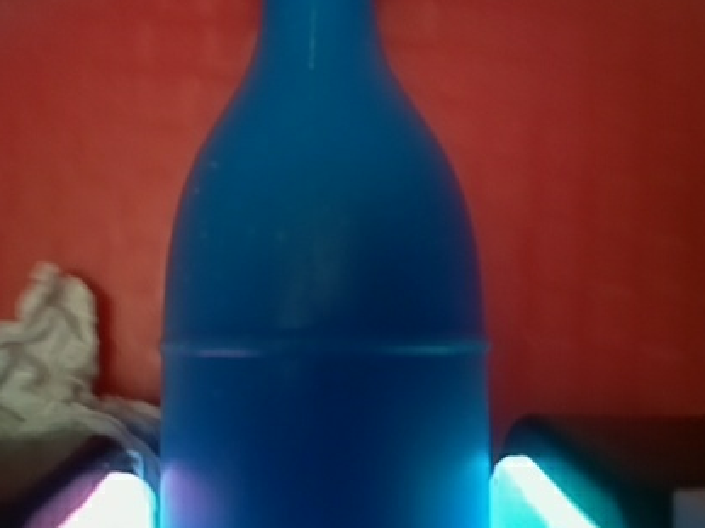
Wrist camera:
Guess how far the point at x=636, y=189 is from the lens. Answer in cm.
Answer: approx. 11.0 centimeters
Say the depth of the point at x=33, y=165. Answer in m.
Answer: approx. 0.093 meters
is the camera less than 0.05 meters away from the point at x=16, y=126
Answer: no
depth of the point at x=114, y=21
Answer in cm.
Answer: approx. 9.8 centimeters
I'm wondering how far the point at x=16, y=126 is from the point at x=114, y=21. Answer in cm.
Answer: approx. 2.6 centimeters
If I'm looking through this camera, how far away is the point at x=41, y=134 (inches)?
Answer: approx. 3.7 inches
